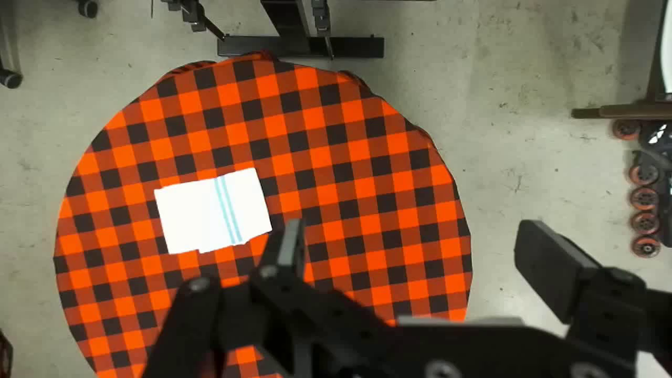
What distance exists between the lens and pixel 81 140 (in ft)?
5.105

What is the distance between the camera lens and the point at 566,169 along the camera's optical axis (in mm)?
1543

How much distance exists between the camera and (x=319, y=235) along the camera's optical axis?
2.728 feet

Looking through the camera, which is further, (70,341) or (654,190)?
(70,341)

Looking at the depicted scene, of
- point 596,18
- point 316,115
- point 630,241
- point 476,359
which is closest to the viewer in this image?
point 476,359

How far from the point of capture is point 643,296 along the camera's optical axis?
0.112 metres

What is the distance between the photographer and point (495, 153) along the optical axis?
5.015 ft

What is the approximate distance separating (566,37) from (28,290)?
243.3 centimetres

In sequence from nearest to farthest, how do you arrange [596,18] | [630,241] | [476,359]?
[476,359]
[596,18]
[630,241]

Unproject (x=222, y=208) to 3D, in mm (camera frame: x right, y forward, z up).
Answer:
(-242, 825, -41)

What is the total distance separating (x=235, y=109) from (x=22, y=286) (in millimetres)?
1540

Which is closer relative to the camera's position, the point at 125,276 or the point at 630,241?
the point at 125,276

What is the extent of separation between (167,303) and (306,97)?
54.6 centimetres

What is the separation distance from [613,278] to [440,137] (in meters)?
1.460

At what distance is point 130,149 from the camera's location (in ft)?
2.644

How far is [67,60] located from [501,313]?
6.742 feet

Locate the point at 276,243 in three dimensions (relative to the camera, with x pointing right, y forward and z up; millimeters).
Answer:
(-21, 138, -19)

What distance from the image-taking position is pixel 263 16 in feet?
4.800

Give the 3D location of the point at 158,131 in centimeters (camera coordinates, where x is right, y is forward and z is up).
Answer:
(-36.8, 80.0, 12.0)

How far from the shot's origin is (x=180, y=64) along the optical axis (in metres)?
1.506

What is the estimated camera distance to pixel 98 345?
875 millimetres

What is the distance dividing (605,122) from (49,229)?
2304 mm

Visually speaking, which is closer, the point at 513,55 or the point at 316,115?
the point at 316,115
